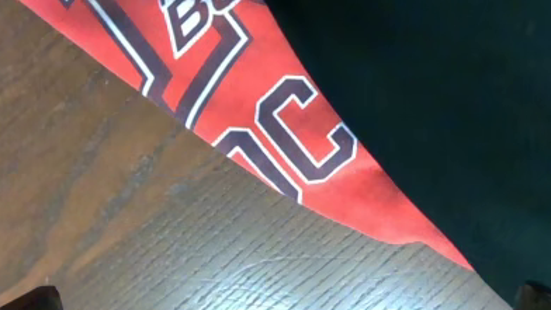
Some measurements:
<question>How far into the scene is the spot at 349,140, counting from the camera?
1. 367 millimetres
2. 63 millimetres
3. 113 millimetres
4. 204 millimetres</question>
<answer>4</answer>
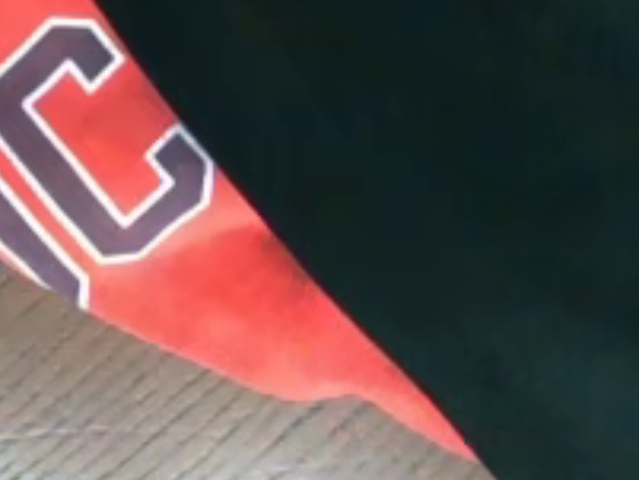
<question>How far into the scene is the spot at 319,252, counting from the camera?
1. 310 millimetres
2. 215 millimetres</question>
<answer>2</answer>
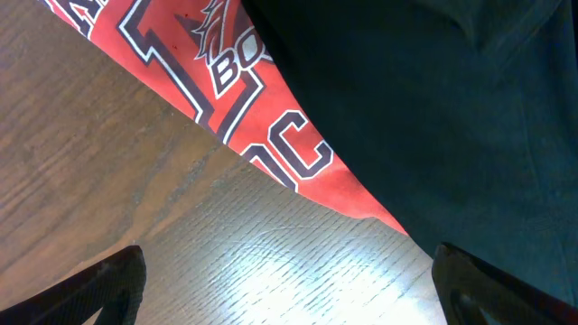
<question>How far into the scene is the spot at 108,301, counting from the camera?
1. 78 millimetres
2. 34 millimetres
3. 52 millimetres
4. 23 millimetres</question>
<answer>1</answer>
